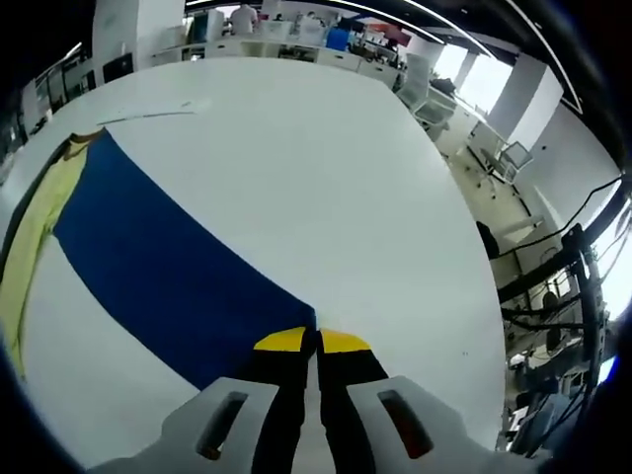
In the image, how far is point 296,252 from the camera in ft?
0.519

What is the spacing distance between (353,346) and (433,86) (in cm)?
279.8

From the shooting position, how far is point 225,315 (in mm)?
120

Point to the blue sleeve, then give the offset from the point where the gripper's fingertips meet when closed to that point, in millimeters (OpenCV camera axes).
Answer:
[168, 287], offset (-112, -20, -9)

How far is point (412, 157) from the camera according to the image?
0.940 ft

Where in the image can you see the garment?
[30, 247]

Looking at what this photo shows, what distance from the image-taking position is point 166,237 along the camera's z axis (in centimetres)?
13.8

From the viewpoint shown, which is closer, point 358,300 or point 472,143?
point 358,300

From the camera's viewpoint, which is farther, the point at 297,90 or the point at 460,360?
the point at 297,90

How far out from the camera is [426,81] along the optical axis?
1.212 m

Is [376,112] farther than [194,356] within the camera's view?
Yes

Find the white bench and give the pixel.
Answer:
(326,168)

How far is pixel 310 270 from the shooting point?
15.2 cm

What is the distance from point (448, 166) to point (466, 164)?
68.5cm

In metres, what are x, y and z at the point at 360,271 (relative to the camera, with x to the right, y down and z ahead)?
(0.038, 0.026, 0.160)

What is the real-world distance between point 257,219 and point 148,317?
0.116 metres

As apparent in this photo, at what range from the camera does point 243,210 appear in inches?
6.68

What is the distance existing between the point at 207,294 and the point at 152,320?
0.047 m

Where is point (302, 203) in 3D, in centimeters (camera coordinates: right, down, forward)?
(-0.8, -3.1, 18.6)

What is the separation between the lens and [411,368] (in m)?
0.120
